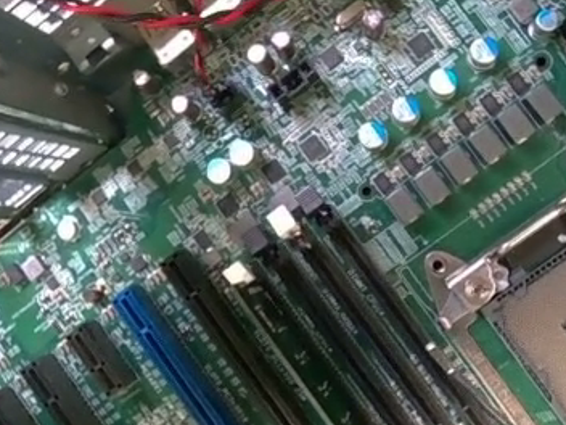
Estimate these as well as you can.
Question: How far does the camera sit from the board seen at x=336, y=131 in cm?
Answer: ~20.5 centimetres

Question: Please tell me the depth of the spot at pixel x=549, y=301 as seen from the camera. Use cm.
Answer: ~19.1 centimetres

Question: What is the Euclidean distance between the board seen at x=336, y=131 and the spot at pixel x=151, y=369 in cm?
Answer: ~10.2 centimetres

